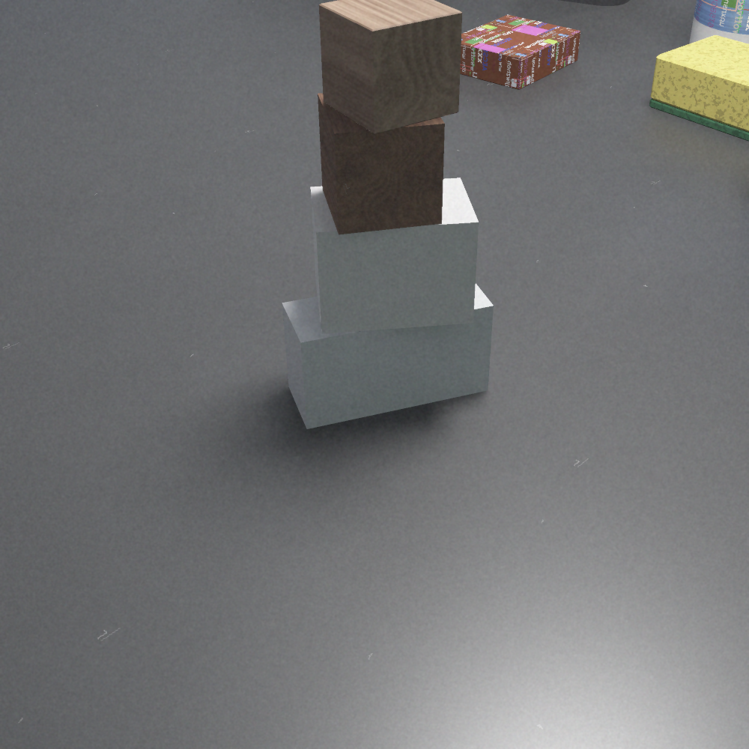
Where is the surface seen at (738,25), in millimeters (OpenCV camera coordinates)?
(285, -273, 778)

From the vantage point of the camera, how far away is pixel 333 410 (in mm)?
455

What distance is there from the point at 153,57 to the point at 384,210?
1.839ft

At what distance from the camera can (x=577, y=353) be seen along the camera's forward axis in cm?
50.2

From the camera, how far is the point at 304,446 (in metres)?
0.447

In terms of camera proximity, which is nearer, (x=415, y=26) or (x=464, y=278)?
(x=415, y=26)

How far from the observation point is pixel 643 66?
33.09 inches

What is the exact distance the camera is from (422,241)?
412mm

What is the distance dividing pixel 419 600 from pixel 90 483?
155 mm

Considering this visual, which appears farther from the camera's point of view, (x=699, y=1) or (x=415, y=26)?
(x=699, y=1)

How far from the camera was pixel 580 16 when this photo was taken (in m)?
0.956

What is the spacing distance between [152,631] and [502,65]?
1.914 ft

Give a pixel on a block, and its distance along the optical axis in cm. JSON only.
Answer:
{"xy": [397, 270], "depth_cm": 41.8}

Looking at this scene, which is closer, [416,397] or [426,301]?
[426,301]

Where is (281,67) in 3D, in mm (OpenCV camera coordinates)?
(-79, -264, 852)

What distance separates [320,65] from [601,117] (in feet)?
0.827

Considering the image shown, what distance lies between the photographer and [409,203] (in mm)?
400

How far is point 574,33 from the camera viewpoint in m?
0.833
